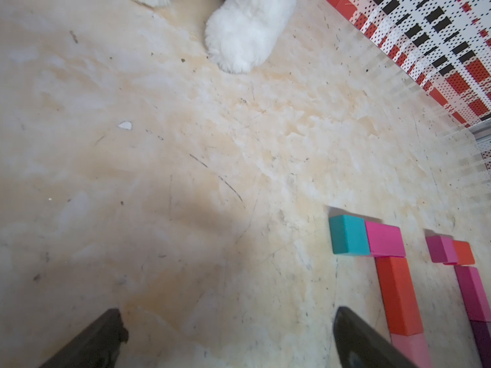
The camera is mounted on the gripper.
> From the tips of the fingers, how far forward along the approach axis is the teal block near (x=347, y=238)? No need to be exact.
~8 centimetres
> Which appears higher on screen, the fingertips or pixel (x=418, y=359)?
the fingertips
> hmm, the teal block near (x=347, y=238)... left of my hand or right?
right
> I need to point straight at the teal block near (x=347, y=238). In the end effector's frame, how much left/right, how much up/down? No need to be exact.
right by 10 centimetres / down by 2 centimetres
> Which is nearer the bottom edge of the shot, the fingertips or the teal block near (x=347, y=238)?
the fingertips
